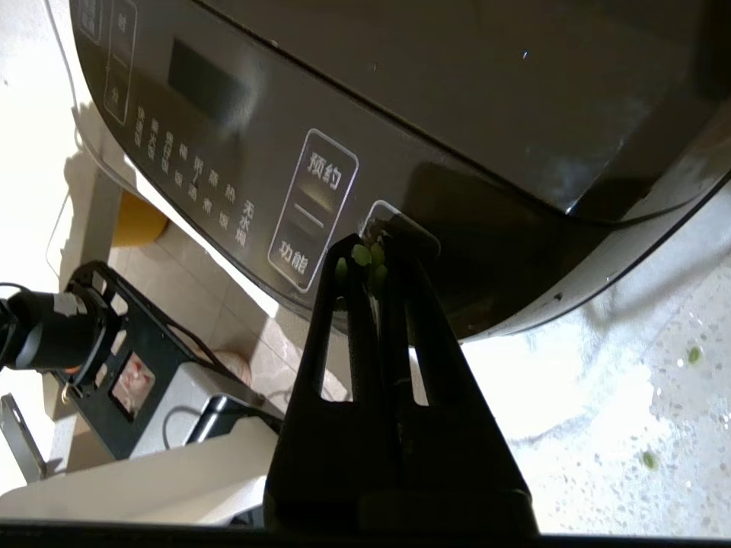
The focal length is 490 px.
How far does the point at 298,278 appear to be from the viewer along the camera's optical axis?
0.142 m

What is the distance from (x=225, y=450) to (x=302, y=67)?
1.055 feet

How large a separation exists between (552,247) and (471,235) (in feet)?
0.053

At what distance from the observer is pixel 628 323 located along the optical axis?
28.4cm

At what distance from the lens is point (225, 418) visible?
1.445ft

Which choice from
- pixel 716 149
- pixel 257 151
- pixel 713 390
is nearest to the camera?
pixel 716 149

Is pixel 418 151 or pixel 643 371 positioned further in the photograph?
pixel 643 371

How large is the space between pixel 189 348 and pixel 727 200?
1.409 feet

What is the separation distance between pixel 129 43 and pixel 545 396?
289mm

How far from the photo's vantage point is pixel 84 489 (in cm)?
26.5

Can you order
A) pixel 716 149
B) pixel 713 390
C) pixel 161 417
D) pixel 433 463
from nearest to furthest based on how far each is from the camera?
pixel 433 463 < pixel 716 149 < pixel 713 390 < pixel 161 417

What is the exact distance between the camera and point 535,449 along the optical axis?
32.1 centimetres

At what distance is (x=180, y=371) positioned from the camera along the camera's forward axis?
1.524 feet

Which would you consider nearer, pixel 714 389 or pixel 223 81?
pixel 223 81

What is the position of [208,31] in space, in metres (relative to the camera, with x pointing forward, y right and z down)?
(0.136, -0.045, -0.069)

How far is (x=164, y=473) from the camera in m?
0.308

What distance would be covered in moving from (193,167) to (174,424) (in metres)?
0.374

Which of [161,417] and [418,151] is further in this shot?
[161,417]

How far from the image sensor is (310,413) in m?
0.075

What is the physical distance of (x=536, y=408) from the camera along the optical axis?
0.317 meters

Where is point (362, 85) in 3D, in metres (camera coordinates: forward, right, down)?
(0.112, -0.001, -0.043)

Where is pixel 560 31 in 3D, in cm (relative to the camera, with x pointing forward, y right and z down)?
(8.7, 3.3, -4.2)

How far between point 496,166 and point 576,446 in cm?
26.5
